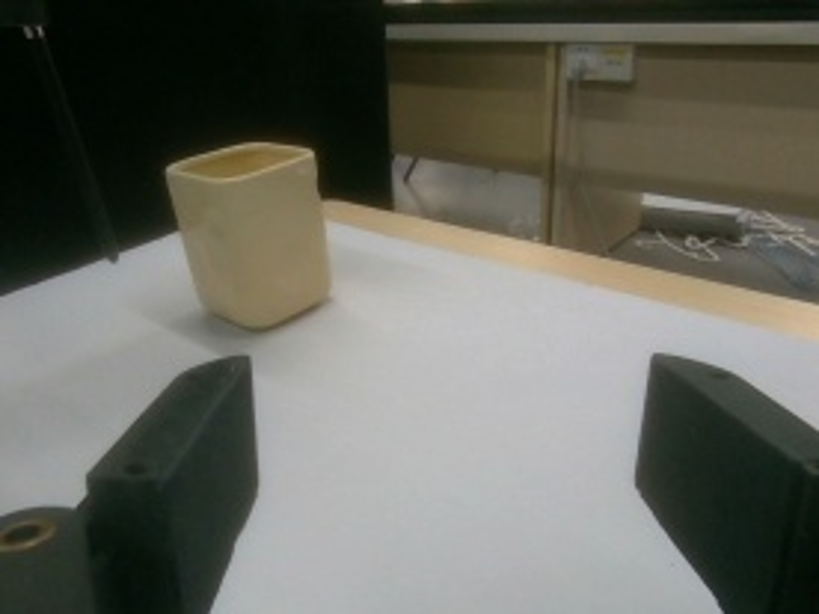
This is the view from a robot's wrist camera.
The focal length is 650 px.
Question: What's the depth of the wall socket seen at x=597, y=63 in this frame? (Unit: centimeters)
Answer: About 148.3 cm

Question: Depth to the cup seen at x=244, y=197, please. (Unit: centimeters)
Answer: About 39.5 cm

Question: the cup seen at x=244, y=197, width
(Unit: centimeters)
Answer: About 9.3 cm

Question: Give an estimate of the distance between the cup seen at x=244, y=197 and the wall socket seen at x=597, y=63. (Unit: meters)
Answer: About 1.357 m

